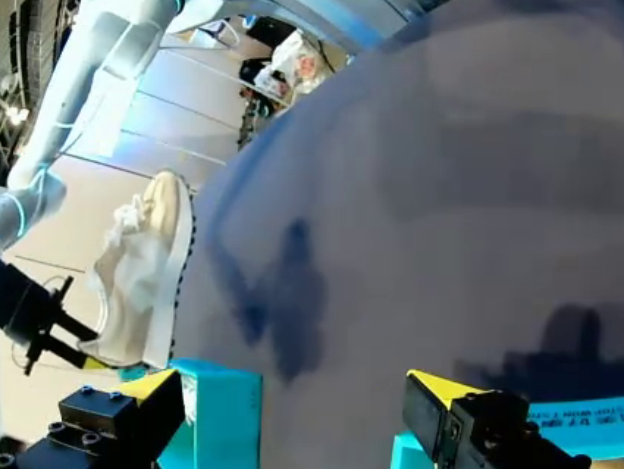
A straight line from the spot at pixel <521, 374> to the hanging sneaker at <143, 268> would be 442 millimeters long.
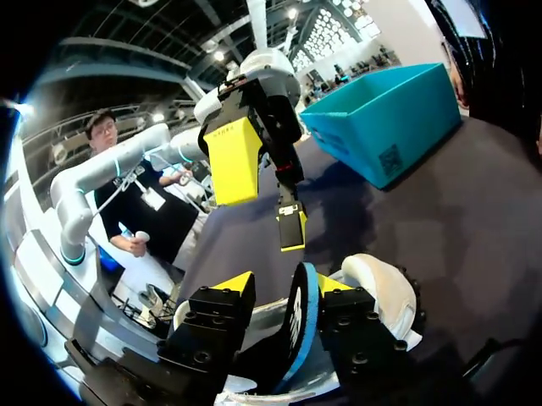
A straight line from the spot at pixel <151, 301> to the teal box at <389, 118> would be 2438 millimeters long.
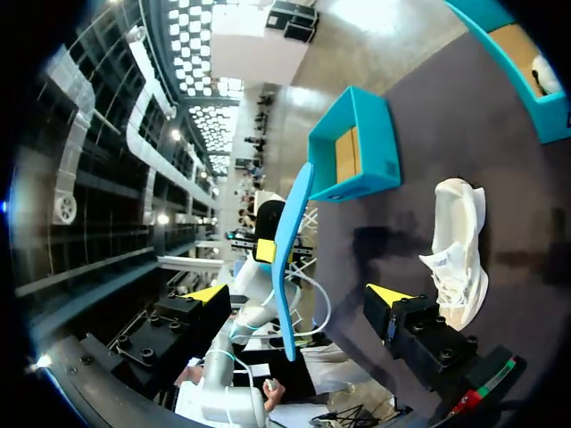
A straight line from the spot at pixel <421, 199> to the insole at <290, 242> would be 381 millimeters long.
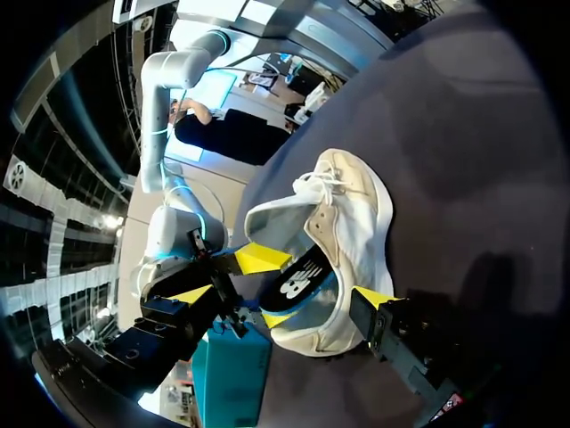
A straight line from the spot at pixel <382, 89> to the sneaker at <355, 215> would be 282 millimeters long.
